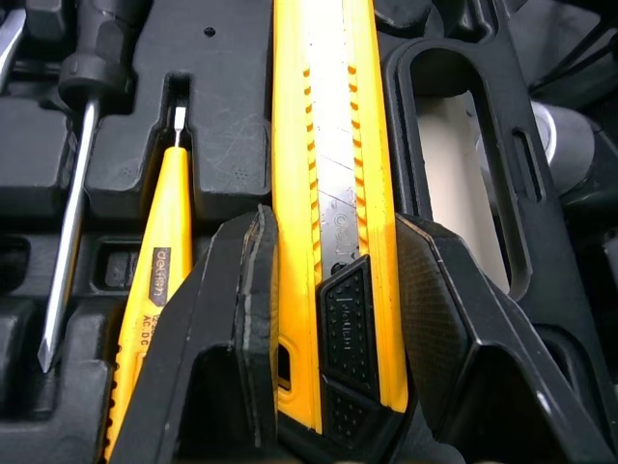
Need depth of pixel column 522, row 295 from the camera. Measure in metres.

Approx. 0.112 metres

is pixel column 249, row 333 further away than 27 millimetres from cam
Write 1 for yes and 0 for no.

1

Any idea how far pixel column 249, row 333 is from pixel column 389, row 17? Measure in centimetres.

Approx. 13.8 centimetres

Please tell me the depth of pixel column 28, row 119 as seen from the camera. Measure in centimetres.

Approx. 10.8 centimetres

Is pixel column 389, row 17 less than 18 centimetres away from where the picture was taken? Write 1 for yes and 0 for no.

1

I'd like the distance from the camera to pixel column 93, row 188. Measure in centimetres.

Approx. 10.1 centimetres

